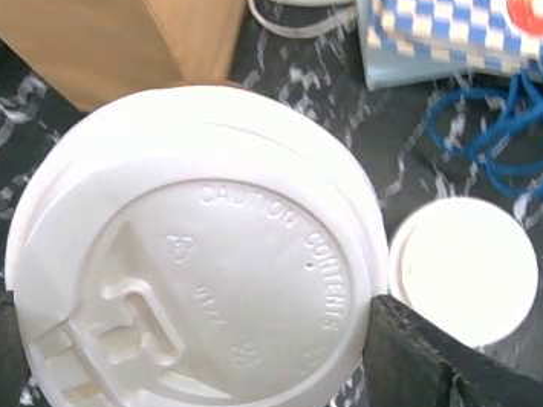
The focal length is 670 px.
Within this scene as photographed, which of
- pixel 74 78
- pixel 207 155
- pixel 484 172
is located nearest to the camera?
pixel 207 155

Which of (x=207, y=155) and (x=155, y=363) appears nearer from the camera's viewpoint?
(x=207, y=155)

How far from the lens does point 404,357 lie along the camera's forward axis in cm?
11.5

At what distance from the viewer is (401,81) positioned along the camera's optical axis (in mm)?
511

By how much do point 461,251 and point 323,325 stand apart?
0.907 ft

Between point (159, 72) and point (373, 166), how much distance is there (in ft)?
0.663

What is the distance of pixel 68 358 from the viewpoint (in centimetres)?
13.9

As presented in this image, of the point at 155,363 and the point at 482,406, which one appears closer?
the point at 482,406

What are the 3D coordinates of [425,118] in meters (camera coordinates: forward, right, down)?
(0.512, 0.115, -0.064)

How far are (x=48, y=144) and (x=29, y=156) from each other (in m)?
0.017

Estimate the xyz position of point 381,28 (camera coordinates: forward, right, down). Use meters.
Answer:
(0.440, 0.071, -0.113)

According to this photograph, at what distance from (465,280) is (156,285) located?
0.297m

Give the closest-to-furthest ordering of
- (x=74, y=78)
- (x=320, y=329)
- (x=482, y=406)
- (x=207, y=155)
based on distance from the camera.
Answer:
1. (x=482, y=406)
2. (x=207, y=155)
3. (x=320, y=329)
4. (x=74, y=78)

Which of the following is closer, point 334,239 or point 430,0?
point 334,239

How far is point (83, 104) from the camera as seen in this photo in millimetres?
500

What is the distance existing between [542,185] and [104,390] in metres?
0.430

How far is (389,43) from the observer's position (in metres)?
0.449

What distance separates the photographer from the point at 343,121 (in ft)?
1.684

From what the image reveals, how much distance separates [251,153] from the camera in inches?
4.72

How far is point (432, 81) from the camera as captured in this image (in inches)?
20.33

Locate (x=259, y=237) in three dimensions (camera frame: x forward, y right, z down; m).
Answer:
(0.129, -0.003, 0.007)

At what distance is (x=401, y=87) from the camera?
0.517m

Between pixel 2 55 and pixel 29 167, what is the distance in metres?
0.095
